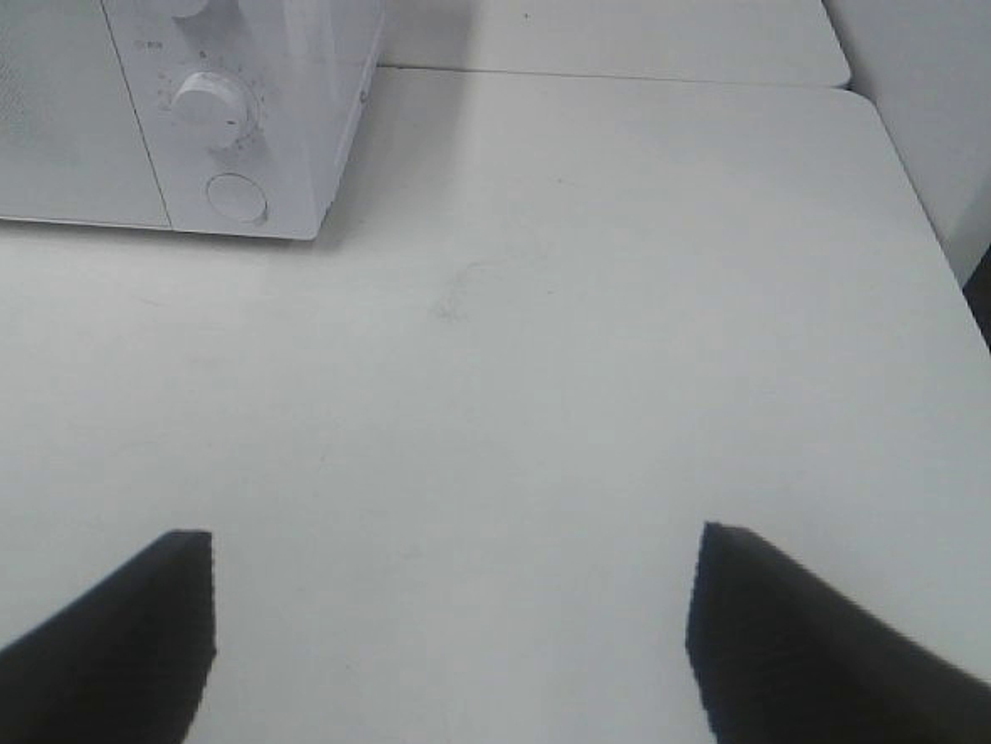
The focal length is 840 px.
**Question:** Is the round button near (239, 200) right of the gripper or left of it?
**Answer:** The round button near (239, 200)? left.

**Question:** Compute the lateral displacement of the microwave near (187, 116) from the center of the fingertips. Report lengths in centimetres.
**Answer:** 13.4cm left.

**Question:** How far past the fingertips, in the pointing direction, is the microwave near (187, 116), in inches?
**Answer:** Around 14.5in forward.

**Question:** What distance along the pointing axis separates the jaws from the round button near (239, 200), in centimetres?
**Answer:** Around 41.1cm forward.

